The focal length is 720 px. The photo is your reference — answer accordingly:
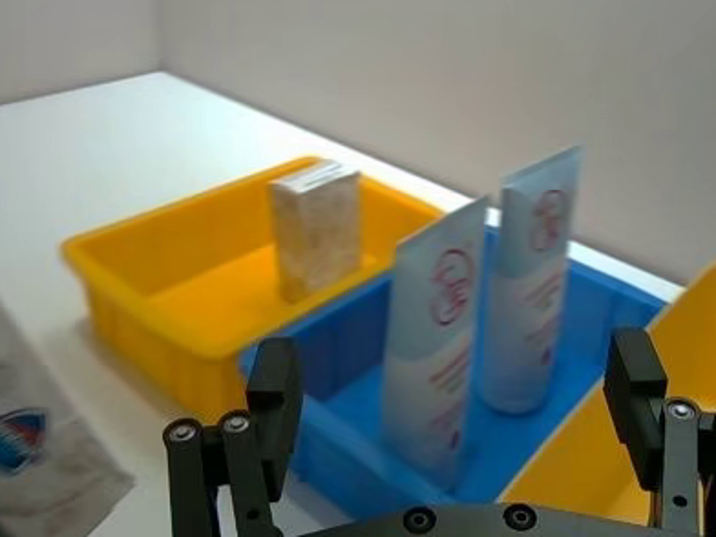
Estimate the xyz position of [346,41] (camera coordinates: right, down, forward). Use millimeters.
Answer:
(-12, -254, 808)

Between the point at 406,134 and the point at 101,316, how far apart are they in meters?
0.402

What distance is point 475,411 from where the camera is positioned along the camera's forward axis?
1.575 ft

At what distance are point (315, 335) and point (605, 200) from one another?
346 mm

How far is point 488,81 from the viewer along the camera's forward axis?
27.28 inches

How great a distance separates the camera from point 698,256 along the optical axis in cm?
61.2

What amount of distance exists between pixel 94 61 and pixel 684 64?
830mm

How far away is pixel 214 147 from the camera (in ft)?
2.875

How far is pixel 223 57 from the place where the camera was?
982 mm

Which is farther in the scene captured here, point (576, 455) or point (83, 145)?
point (83, 145)

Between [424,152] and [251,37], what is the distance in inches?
11.63

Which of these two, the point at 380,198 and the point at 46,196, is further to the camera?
the point at 46,196

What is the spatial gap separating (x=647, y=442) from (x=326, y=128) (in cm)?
78.4

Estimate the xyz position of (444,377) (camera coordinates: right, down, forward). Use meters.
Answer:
(0.045, 0.056, 0.364)

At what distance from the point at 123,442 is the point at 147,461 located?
24 mm

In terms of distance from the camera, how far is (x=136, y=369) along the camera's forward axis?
1.716 ft

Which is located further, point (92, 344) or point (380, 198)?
point (380, 198)

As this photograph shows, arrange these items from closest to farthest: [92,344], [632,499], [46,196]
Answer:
[632,499] → [92,344] → [46,196]

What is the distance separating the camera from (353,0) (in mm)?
777

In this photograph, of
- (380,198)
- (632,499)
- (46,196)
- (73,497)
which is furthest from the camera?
(46,196)

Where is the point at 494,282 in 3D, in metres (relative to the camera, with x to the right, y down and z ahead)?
(0.081, 0.008, 0.422)

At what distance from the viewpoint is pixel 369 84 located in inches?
31.89

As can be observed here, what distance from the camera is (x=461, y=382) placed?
1.238 ft
